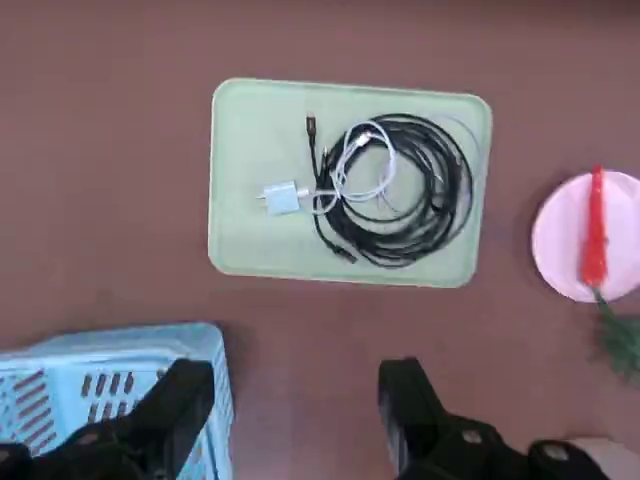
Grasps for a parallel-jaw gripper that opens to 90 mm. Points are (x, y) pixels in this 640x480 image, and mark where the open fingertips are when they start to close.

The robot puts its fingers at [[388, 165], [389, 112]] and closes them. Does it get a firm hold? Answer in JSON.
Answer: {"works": true}

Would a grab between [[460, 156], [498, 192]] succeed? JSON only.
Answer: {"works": false, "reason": "slips"}

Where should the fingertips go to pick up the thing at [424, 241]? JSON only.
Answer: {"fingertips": [[414, 178], [460, 137]]}

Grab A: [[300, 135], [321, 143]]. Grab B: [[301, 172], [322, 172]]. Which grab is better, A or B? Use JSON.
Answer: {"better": "A", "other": "misses"}

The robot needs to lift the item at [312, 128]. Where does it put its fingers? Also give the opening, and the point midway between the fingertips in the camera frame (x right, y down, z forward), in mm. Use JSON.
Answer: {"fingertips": [[290, 136], [332, 137]], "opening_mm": 56, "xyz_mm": [-15, -145, 523]}

